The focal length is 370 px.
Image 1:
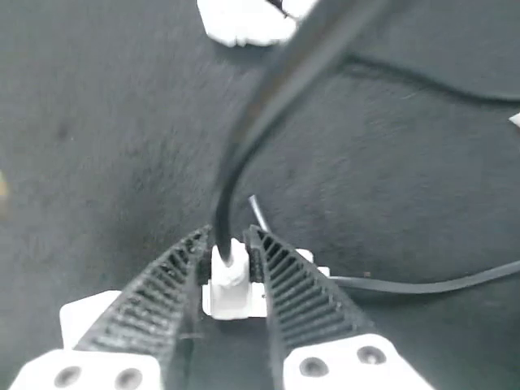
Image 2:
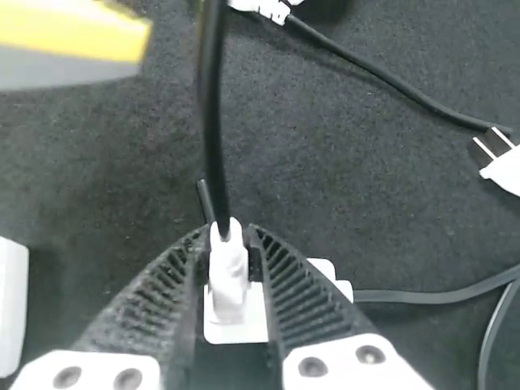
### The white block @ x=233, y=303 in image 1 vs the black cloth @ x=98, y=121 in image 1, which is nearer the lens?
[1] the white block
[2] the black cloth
[1]

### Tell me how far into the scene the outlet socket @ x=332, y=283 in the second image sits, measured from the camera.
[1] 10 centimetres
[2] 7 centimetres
[1]

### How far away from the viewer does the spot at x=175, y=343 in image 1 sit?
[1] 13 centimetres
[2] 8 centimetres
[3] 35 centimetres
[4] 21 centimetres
[2]

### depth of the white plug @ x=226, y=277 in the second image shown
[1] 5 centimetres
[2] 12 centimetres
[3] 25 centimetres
[2]

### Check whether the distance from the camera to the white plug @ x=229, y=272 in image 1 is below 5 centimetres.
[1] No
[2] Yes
[1]

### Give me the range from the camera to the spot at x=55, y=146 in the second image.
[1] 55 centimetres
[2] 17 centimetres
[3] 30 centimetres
[2]

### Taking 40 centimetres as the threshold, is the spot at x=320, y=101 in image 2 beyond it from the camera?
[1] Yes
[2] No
[2]

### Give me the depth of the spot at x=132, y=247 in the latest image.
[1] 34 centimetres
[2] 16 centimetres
[2]

